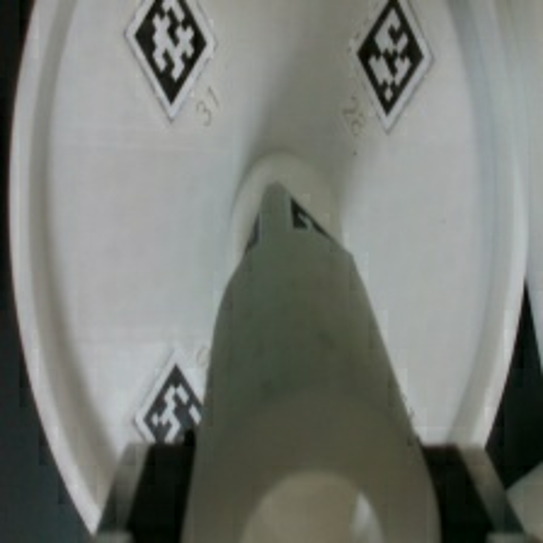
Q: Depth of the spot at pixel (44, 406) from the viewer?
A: 15.1 centimetres.
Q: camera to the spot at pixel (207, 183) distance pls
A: 15.7 centimetres.
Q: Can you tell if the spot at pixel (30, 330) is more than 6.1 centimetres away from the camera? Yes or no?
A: Yes.
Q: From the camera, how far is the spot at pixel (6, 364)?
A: 16.2 centimetres.
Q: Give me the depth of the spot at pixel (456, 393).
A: 17.3 centimetres.
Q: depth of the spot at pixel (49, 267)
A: 15.4 centimetres.
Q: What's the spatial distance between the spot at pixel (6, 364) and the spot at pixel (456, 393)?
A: 19.6 centimetres.
